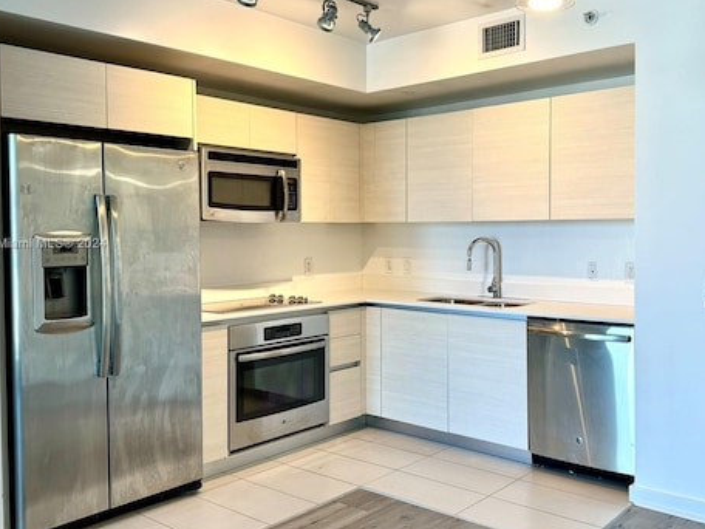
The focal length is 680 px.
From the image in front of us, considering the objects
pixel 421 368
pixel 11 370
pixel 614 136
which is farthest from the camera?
pixel 421 368

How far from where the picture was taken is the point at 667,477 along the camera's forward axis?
3.16 meters

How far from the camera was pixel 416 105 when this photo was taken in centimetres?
490

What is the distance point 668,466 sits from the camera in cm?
315

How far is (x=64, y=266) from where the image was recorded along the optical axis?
3054 millimetres

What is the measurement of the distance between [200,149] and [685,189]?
256 centimetres

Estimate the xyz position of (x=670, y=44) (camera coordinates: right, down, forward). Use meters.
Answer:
(1.50, -1.04, 3.07)

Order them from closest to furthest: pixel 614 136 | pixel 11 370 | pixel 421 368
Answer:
pixel 11 370 → pixel 614 136 → pixel 421 368

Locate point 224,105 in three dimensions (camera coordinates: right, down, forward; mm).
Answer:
(-738, -924, 3995)

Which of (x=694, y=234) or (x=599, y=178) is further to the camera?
(x=599, y=178)

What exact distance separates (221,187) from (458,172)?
1.49 m

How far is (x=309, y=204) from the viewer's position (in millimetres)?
4567

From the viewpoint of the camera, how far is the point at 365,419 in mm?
4704

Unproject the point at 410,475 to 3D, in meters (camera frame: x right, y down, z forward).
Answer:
(0.32, 1.16, 3.77)

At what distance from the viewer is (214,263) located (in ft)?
14.5

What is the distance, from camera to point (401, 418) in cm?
442

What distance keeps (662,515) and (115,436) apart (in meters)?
2.58

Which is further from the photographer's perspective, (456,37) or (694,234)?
(456,37)

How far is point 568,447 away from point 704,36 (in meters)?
2.18

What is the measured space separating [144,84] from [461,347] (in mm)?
2258

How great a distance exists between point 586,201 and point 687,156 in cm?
75

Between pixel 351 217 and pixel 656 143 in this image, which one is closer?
pixel 656 143

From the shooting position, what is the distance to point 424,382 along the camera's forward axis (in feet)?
13.9
